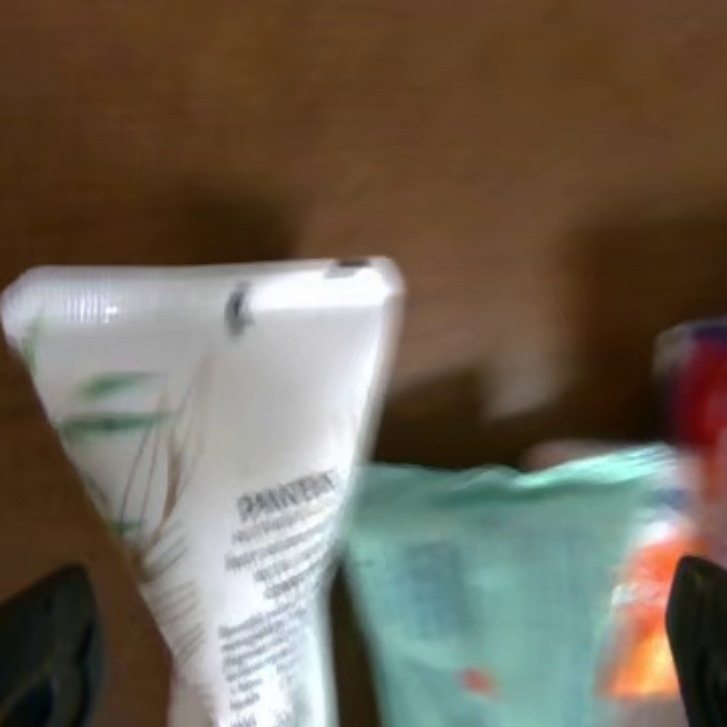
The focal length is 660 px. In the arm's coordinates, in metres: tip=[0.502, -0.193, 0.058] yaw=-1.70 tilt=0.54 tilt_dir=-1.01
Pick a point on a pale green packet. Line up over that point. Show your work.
Pale green packet: pixel (487, 552)
Spot straight below the gripper: (336, 548)
Error right in the picture ≈ 0.040 m
Error up in the picture ≈ -0.013 m
Picture right, in the arm's axes = (cos(yaw), sin(yaw)) = (cos(-1.70), sin(-1.70)) = (-0.129, -0.992)
Picture up, in the arm's axes = (-sin(yaw), cos(yaw)) = (0.992, -0.129)
Move = error right * picture right + error up * picture up = 0.040 * (-0.129, -0.992) + (-0.013) * (0.992, -0.129) = (-0.018, -0.038) m
New position = tip + move = (0.502, -0.193) + (-0.018, -0.038) = (0.484, -0.231) m
Length of the move = sqrt((-0.018)^2 + (-0.038)^2) = 0.042 m
Already lined up (within 0.02 m)? 0.042 >= 0.02, so no
